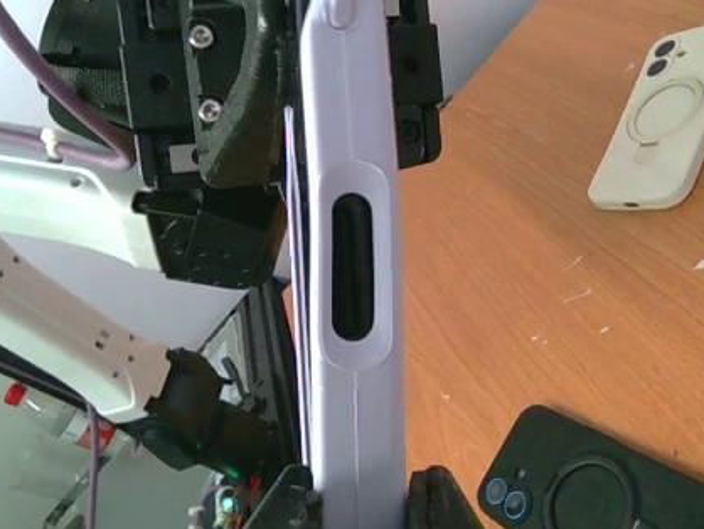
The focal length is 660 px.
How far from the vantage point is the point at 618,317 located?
41.0cm

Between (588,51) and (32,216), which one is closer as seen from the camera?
(32,216)

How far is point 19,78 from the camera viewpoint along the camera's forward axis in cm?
68.0

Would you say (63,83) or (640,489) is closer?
(63,83)

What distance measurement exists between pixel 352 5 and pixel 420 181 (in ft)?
2.06

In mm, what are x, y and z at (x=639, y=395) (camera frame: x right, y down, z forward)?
(163, 74, 372)

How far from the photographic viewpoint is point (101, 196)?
33.7 cm

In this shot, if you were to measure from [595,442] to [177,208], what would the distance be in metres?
0.26

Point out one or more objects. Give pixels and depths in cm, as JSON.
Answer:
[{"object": "black case", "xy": [615, 528], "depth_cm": 32.7}, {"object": "beige case", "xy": [671, 117], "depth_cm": 45.1}]

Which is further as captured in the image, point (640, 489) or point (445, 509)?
point (640, 489)

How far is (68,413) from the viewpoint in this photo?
0.94 metres

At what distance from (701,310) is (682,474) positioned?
0.10 m

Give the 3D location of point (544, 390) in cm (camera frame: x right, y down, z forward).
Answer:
(12.5, 8.2, 42.6)

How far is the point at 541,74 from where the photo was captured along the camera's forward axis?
631 mm

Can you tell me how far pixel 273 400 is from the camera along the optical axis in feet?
2.20

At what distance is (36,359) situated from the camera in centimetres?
49.0

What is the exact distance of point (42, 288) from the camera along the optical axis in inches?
18.89

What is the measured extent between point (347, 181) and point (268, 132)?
9.5 cm
